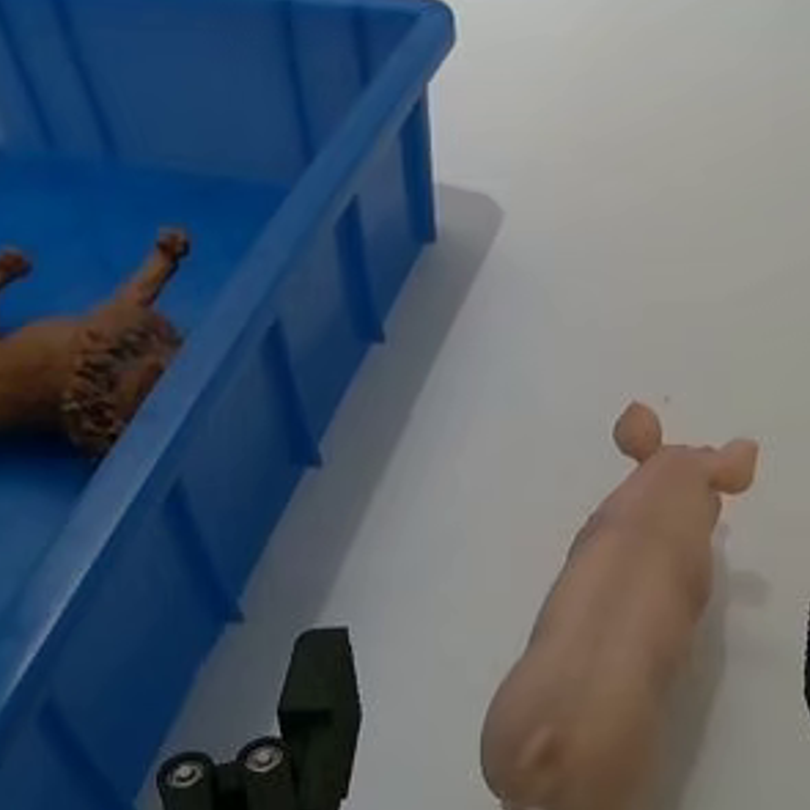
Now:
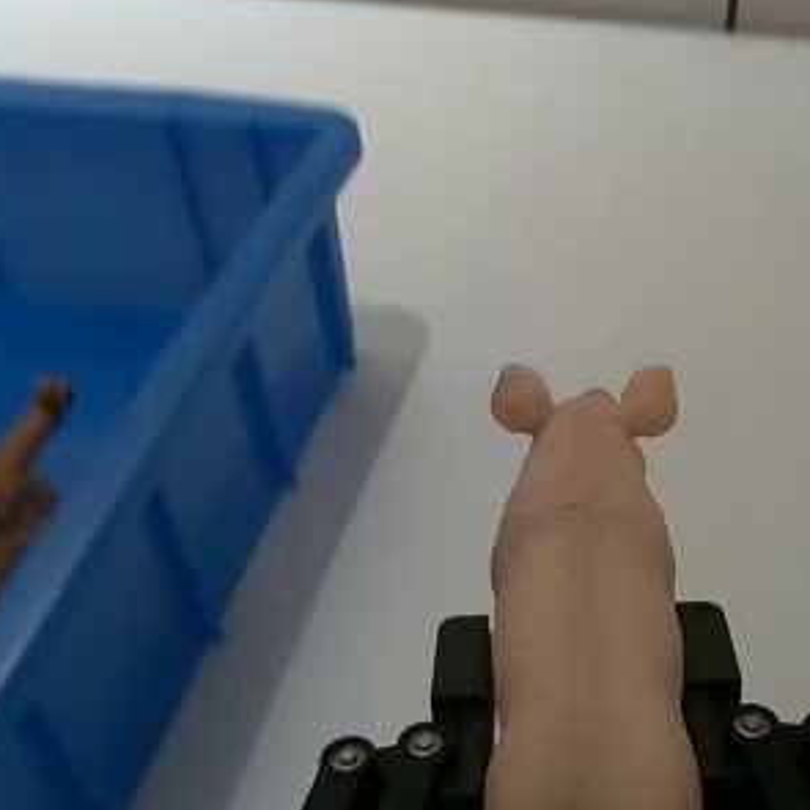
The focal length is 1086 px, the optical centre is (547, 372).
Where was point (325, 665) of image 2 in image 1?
[407, 493]
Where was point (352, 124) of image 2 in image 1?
[448, 14]
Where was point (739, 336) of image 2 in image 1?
[791, 233]
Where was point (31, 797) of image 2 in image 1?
[172, 563]
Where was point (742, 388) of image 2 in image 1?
[790, 279]
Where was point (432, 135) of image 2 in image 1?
[508, 37]
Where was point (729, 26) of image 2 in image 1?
out of view
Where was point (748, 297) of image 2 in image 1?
[800, 199]
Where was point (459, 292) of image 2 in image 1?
[532, 181]
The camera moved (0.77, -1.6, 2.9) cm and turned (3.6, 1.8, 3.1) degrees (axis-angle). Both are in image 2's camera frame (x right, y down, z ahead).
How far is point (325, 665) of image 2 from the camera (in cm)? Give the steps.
Same point in image 1: (407, 493)
Lens distortion: small
Corrected for the turn = (407, 493) rotated by (-3.6, -1.8, -3.1) degrees = (379, 572)
Shift in y = 572 − 665 = -93 px
Pixels from centre = 572 − 372 = 200 px
Depth = (focal length × move down − pixels from centre × move ahead) ÷ shift = (1086 × (-1.6) − 200 × 2.9) ÷ (-93) = (-1737.6 − 580) ÷ (-93) = -2317.6 ÷ (-93) = 24.9 cm
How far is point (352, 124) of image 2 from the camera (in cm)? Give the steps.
Same point in image 1: (448, 14)
Lens distortion: small
Corrected for the turn = (448, 14) rotated by (-3.6, -1.8, -3.1) degrees = (398, 94)
Shift in x = 398 − 352 = 46 px
Pixels from centre = 398 − 547 = -149 px
Depth = (focal length × move right − pixels from centre × move ahead) ÷ shift = (1086 × 0.77 − (-149) × 2.9) ÷ 46 = (836.22 − (-432.1)) ÷ 46 = 1268.32 ÷ 46 = 27.6 cm
